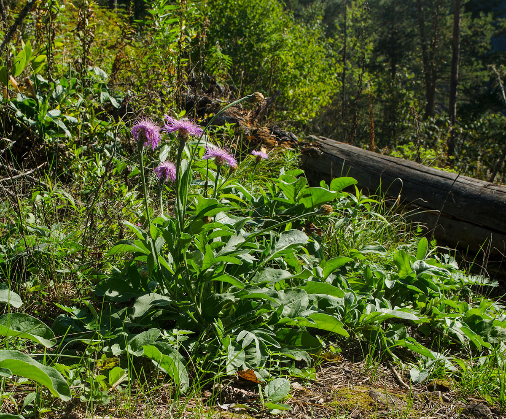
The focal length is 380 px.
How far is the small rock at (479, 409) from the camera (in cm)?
154.8
